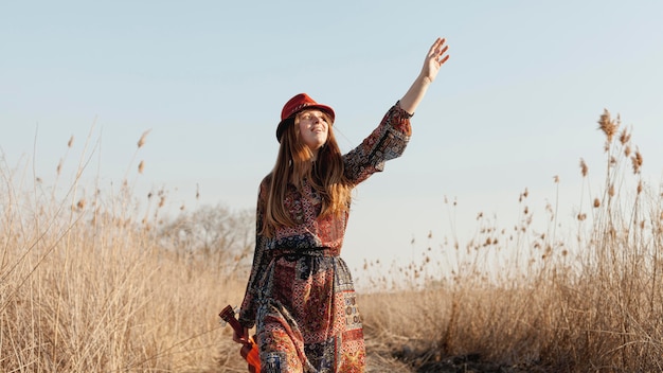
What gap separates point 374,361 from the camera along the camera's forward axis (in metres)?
7.00

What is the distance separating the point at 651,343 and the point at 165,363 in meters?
3.35

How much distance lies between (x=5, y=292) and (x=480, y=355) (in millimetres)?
4184

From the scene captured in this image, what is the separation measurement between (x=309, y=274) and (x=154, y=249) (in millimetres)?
3523

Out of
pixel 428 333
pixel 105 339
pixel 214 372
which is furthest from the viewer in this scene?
pixel 428 333

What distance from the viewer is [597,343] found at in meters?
4.77

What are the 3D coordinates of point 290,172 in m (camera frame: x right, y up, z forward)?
(-0.20, 0.07, 3.54)

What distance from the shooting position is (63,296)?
4207 mm

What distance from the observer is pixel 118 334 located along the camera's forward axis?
4.30m

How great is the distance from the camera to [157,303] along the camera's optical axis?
571 centimetres

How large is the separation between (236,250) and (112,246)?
14.6 meters

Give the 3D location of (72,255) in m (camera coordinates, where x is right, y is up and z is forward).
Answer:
(-1.62, -0.43, 4.42)

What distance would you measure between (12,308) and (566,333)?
3799 mm

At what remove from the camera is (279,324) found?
3.12 metres

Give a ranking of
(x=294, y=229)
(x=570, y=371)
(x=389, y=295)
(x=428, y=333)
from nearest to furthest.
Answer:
(x=294, y=229) → (x=570, y=371) → (x=428, y=333) → (x=389, y=295)

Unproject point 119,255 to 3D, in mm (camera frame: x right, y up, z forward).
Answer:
(-1438, -470, 4785)

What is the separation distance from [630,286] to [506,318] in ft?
6.02

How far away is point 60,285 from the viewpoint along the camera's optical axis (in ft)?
13.5

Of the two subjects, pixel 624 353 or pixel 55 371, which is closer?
pixel 55 371

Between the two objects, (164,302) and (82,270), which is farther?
(164,302)

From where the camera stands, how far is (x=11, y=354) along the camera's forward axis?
3568mm

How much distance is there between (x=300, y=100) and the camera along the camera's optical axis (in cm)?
359

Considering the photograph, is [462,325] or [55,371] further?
[462,325]
